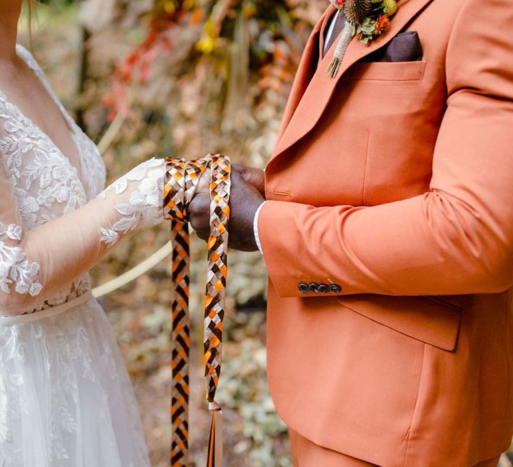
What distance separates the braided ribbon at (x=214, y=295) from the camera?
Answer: 1208 millimetres
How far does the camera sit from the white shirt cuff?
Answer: 1181 millimetres
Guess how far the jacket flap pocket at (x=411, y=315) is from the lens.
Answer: 1143 millimetres
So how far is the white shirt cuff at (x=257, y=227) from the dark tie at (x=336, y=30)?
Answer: 292 millimetres
